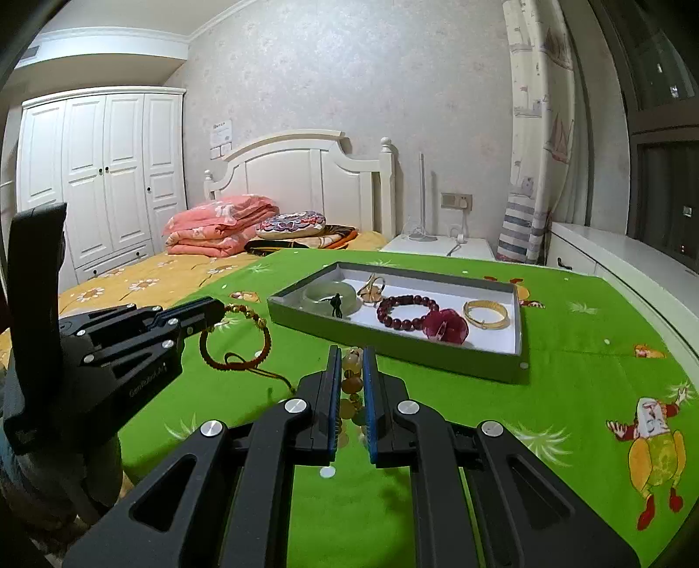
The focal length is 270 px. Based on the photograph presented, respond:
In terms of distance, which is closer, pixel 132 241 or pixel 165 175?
pixel 132 241

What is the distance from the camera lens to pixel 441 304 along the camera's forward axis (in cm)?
35.2

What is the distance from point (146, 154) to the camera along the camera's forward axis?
1610 millimetres

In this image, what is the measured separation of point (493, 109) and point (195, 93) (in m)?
2.448

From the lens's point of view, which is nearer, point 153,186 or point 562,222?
point 562,222

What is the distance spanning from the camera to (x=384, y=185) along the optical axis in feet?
4.681

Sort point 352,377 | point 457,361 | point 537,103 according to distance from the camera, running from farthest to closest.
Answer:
point 537,103, point 457,361, point 352,377

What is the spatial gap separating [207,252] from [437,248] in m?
1.263

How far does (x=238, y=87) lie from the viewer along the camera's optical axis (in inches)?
60.72

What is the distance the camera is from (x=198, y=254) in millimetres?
1461

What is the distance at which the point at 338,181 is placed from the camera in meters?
1.526

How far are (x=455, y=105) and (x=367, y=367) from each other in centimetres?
155.7

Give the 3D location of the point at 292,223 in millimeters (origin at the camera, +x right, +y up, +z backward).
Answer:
(-290, 323, -1281)

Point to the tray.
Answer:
[393, 345]

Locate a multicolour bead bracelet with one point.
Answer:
(352, 385)

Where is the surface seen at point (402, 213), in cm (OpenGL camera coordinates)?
(29.3, 43.2, -149.2)

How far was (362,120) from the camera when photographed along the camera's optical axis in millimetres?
1359

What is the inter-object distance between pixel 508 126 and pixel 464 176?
0.406 meters

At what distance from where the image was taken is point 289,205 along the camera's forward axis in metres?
1.710
